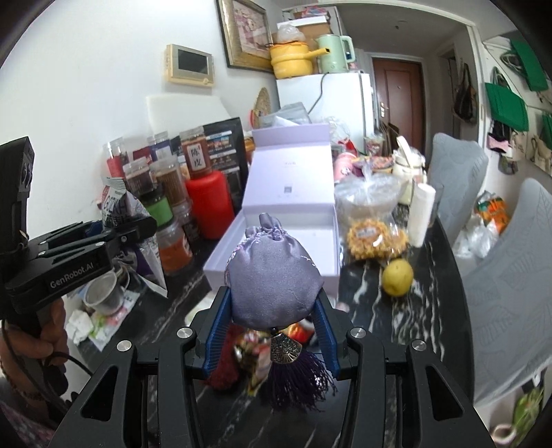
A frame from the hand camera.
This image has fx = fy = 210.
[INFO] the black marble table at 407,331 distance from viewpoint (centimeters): 24.1
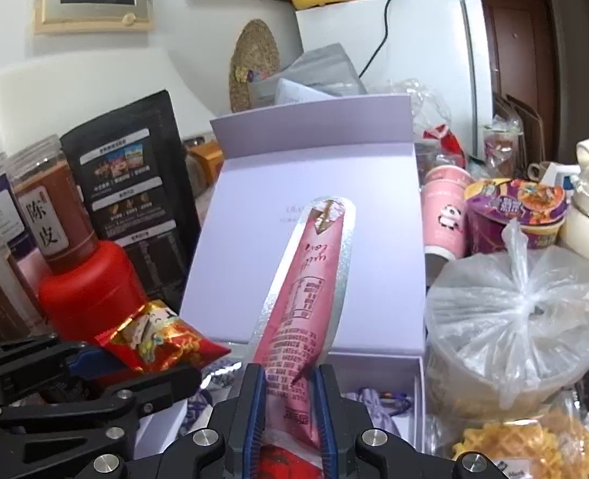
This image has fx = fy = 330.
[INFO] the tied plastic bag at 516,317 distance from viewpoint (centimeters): 18.3
